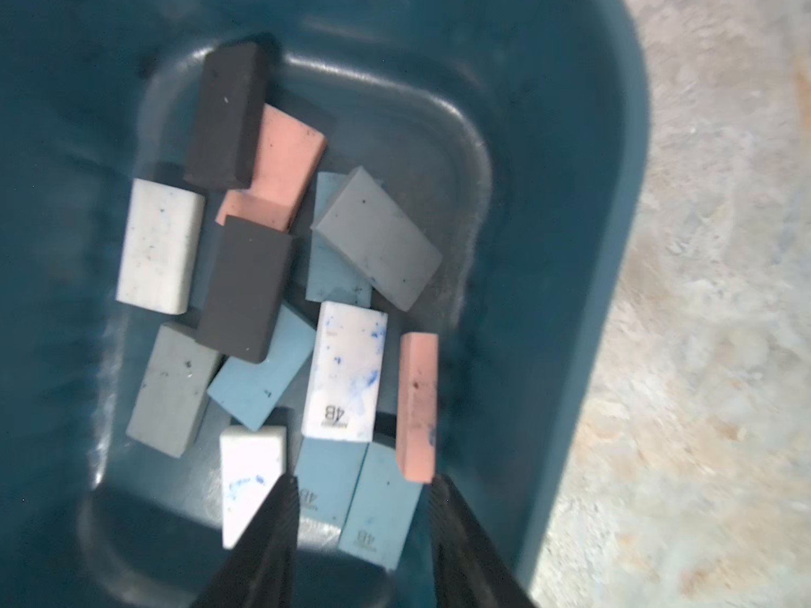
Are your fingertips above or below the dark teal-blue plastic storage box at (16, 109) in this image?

below

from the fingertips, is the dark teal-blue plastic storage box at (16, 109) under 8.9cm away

no

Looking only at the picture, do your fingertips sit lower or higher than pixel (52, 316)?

lower

